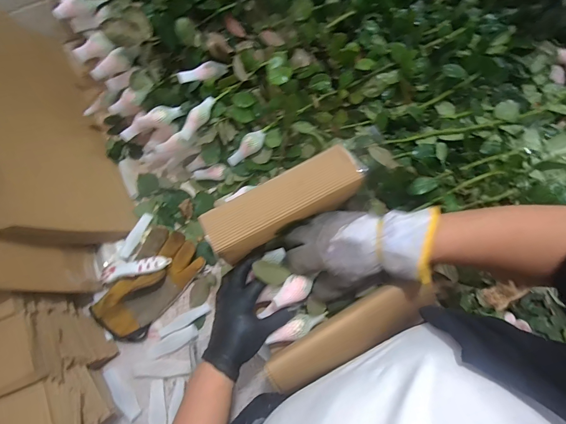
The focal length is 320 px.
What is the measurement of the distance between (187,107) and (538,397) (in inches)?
23.50

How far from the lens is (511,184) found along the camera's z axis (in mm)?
513

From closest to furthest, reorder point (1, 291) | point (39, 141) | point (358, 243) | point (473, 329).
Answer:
point (473, 329), point (358, 243), point (1, 291), point (39, 141)

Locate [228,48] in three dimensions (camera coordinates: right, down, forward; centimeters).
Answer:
(-9.4, -28.4, 55.7)

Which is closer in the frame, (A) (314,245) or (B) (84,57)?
(A) (314,245)

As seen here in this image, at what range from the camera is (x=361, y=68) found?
0.605 metres

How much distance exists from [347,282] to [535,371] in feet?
0.693

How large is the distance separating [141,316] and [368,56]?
629 millimetres

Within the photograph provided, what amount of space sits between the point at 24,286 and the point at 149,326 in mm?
188

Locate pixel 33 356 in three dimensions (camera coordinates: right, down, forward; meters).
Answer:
(-0.322, 0.186, 0.413)

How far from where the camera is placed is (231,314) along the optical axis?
407 millimetres

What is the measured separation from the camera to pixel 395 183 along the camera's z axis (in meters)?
0.500

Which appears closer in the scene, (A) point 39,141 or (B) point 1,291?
(B) point 1,291

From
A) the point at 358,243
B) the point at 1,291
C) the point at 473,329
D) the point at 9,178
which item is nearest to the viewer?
the point at 473,329

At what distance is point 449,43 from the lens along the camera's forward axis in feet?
2.117

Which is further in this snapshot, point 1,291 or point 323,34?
point 323,34

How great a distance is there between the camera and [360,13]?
2.097ft

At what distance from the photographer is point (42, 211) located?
0.565m

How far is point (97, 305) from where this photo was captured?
521mm

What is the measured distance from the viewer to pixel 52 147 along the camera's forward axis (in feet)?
2.135

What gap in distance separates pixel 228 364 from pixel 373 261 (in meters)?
0.207

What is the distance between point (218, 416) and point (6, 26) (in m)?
0.805

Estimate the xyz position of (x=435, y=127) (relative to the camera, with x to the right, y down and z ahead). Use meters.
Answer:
(0.302, -0.167, 0.635)
